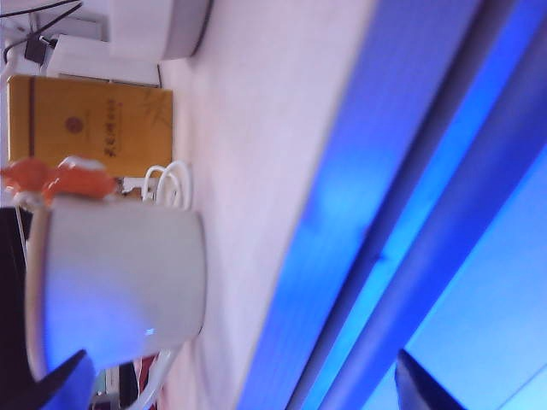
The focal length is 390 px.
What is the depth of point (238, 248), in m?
0.155
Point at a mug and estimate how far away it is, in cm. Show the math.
Pixel: (114, 286)
Endpoints: (25, 296), (203, 309)
Size in pixels = √((203 − 25)² + (309 − 296)²) = 178 px
True size ≈ 8.3 cm
Depth = focal length × true size / size in pixels = 390 × 8.3 / 178 = 18.2 cm
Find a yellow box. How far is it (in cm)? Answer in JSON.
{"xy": [116, 124], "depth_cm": 35.2}
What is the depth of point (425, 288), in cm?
11.9
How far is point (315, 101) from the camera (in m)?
0.094
